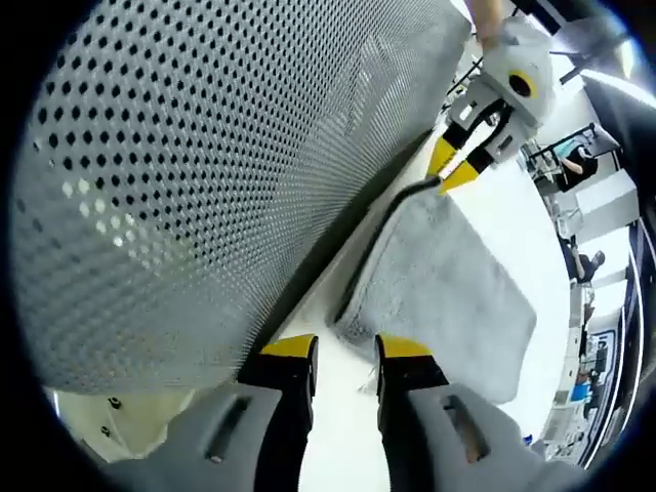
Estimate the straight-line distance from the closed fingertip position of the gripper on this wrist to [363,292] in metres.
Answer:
0.06

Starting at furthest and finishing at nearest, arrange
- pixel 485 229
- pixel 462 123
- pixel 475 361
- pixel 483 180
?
pixel 483 180 > pixel 485 229 > pixel 475 361 > pixel 462 123

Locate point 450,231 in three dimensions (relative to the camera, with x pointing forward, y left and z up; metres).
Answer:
(0.262, -0.146, 0.010)

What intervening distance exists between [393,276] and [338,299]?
0.06m

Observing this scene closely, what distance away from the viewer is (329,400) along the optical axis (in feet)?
0.48

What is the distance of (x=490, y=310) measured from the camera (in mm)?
254

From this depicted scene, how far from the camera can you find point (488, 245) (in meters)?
0.30

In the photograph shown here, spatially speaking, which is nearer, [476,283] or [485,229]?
[476,283]

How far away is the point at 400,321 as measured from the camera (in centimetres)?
19.4

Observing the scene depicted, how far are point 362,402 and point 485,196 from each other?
40.4cm

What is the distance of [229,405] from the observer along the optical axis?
0.05 metres

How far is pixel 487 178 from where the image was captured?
0.39 meters

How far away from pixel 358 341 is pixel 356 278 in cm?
5.7

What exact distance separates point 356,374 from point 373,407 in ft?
0.14

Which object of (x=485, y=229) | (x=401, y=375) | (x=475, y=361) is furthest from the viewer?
(x=485, y=229)

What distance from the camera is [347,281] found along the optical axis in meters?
0.19

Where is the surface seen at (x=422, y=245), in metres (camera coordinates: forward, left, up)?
(0.234, -0.094, -0.007)

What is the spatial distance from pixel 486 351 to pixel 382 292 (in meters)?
0.21

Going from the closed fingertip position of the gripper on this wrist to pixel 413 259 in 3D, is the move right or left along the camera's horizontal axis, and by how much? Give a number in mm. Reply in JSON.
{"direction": "right", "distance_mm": 67}

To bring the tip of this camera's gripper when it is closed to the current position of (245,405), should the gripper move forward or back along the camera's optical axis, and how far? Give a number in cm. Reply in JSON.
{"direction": "back", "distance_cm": 8.0}

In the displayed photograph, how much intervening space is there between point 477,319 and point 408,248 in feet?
0.49

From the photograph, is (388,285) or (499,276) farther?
(499,276)

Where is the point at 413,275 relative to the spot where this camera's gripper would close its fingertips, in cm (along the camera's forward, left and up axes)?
(8.9, -6.6, 1.7)

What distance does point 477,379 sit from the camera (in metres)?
0.21

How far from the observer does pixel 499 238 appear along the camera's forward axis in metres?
0.33

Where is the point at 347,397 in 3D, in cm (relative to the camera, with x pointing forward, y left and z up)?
(15.2, -0.7, -13.8)
